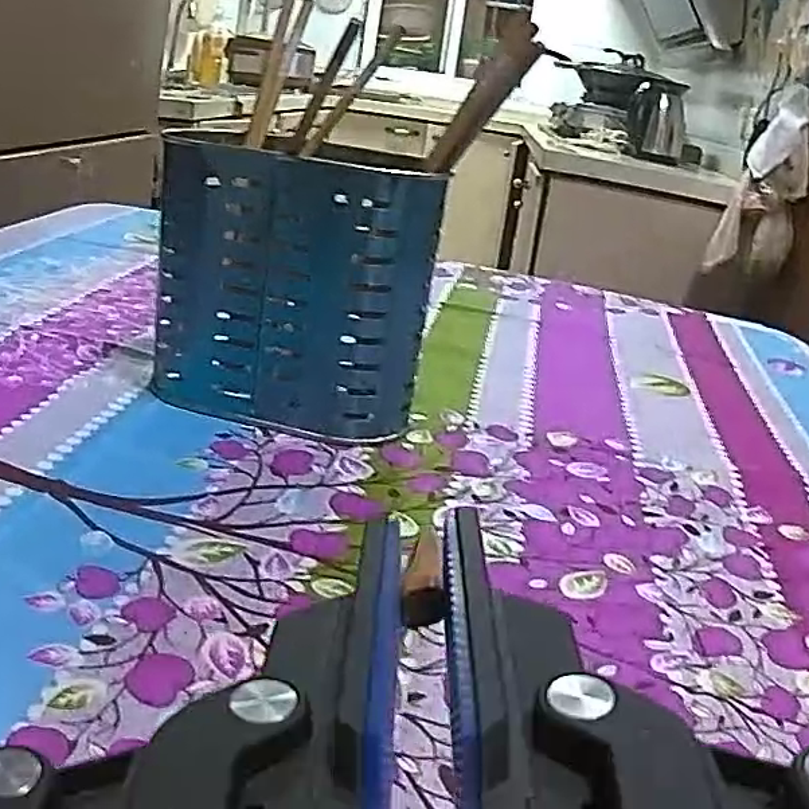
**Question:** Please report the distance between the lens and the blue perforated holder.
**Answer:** 15.6 inches.

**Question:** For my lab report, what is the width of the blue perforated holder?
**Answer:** 5.5 inches.

